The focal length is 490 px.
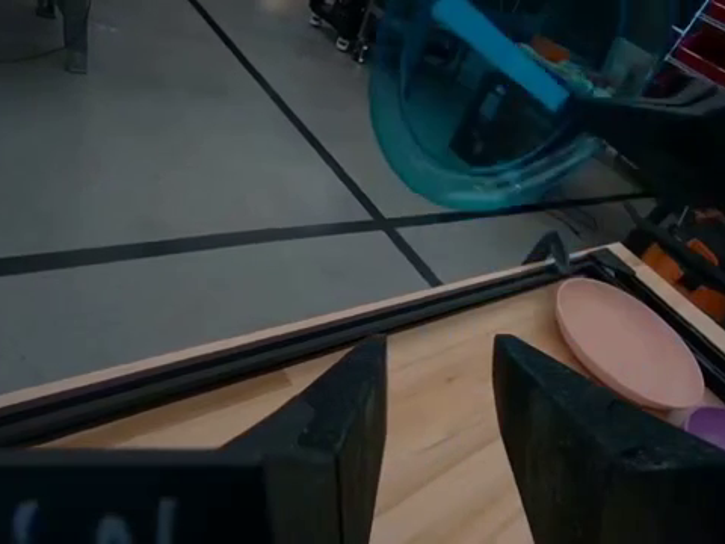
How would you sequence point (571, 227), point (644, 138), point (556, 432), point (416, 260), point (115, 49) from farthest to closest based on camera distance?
point (571, 227) → point (115, 49) → point (416, 260) → point (644, 138) → point (556, 432)

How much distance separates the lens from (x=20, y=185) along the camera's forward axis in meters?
1.666

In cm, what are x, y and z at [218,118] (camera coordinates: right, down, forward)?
(-69.6, -74.7, 245.1)

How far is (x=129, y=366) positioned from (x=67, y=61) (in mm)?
2545

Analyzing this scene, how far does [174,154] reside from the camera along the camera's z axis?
209.6 cm

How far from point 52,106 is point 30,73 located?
26.8cm

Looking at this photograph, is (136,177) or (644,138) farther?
(136,177)

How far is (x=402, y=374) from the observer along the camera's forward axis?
434 millimetres

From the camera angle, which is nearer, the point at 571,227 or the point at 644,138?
the point at 644,138

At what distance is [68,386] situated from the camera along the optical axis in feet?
1.046

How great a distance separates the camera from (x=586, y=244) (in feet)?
9.336

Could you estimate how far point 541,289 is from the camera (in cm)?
62.0

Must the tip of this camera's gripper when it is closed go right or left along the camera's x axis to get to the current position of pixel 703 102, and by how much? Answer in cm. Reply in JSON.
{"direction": "right", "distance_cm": 16.7}

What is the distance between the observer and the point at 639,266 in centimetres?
74.5

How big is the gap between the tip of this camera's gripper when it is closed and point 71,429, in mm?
293

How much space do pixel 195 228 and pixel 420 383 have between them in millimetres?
1525

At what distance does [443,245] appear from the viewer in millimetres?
2286

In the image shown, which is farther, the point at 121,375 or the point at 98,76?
the point at 98,76

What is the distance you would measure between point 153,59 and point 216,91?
37.7cm

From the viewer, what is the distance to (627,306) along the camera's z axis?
619 millimetres

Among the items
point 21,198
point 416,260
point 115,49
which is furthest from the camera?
point 115,49

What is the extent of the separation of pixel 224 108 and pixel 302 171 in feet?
1.916

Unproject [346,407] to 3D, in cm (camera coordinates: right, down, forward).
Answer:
(-0.2, 2.0, 7.1)

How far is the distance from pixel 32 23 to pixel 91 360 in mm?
2078

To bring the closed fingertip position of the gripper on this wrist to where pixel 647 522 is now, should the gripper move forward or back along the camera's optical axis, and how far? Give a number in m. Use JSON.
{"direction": "back", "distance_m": 0.058}

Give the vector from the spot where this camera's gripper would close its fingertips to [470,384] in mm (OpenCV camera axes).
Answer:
(82, 85, 343)

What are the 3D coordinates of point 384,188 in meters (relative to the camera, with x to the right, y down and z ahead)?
(0.118, -0.431, 2.524)
